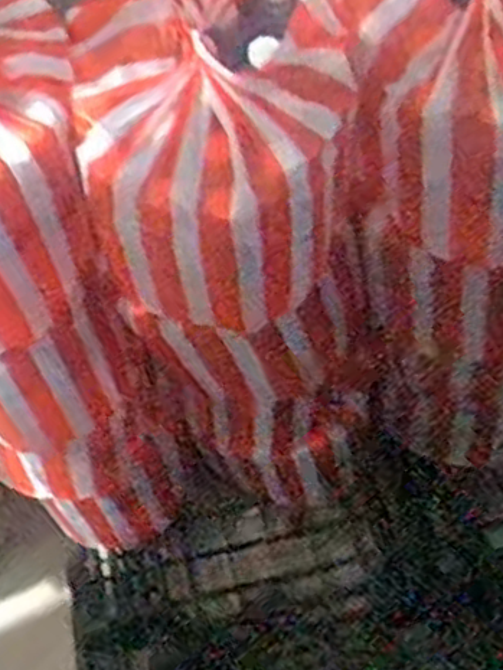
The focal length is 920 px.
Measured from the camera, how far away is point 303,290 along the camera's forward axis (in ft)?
3.202

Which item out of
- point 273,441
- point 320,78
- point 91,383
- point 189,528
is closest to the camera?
point 320,78

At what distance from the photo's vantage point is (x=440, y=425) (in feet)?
4.022

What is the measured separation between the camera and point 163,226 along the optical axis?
83.6 centimetres

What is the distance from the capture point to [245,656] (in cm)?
142.3

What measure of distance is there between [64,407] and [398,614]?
63.2 centimetres

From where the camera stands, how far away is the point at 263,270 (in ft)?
2.821

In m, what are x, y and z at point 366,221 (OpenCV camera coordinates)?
(0.127, -0.126, 1.017)

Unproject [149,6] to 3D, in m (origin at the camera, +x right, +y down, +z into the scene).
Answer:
(-0.095, -0.306, 0.844)

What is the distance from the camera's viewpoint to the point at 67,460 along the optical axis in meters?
1.152

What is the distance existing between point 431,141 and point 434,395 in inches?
16.40

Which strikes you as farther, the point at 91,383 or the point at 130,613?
the point at 130,613

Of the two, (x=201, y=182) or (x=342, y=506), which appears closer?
(x=201, y=182)

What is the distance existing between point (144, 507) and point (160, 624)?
0.671 feet

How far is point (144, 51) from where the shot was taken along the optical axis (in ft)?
2.799

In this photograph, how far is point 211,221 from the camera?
0.806m

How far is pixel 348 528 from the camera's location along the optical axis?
1.369 metres

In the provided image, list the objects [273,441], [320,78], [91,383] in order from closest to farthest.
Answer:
[320,78] → [91,383] → [273,441]

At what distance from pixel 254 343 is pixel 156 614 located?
627 mm

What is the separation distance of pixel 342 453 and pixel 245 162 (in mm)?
621

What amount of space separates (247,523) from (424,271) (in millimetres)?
547

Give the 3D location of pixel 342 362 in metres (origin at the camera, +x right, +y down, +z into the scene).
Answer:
(0.117, 0.035, 1.189)
